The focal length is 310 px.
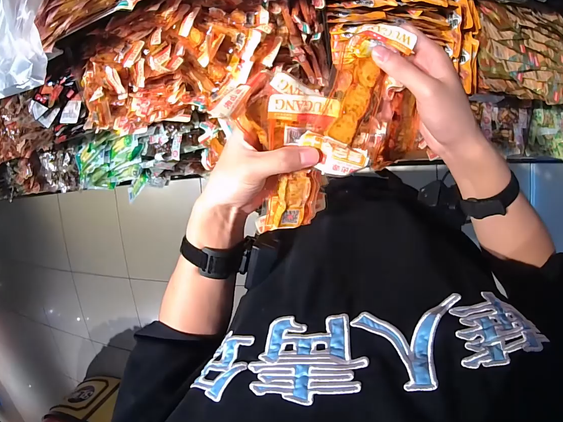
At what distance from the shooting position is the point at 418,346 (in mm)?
185

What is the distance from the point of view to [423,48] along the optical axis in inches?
9.27

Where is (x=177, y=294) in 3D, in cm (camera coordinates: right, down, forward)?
(-11.9, 9.7, 33.7)

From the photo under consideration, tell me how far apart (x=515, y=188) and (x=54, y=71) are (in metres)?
0.94

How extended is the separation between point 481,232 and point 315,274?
201mm

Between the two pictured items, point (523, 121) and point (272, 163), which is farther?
point (523, 121)

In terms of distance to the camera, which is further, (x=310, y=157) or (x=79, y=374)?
(x=79, y=374)

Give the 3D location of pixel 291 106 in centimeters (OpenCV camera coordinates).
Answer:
(0.9, -8.6, 24.6)

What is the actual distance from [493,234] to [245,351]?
282 millimetres

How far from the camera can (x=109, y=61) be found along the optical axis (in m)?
0.53

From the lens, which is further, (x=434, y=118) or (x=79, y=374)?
(x=79, y=374)

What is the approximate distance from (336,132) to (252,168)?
76mm

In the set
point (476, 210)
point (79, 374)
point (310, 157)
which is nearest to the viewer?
point (310, 157)

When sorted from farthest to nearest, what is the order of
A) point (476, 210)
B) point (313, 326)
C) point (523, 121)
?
1. point (523, 121)
2. point (476, 210)
3. point (313, 326)

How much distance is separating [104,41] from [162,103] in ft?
0.68

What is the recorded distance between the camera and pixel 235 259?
334mm

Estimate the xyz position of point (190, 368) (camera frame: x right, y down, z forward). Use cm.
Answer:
(-9.0, 15.9, 27.4)

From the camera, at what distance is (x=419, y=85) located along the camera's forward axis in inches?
8.88

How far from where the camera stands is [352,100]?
246 millimetres

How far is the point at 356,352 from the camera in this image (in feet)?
0.65

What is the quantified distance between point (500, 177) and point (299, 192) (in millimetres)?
204

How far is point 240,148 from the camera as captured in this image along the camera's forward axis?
0.27 m

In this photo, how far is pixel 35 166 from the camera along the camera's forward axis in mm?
989
